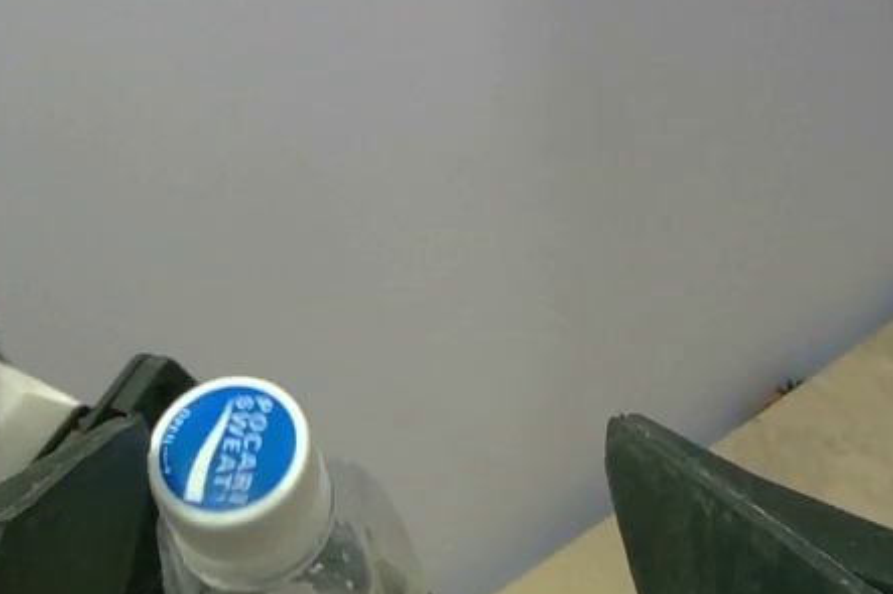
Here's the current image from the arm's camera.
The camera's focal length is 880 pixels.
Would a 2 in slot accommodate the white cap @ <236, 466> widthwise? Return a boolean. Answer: True
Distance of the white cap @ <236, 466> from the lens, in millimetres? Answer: 150
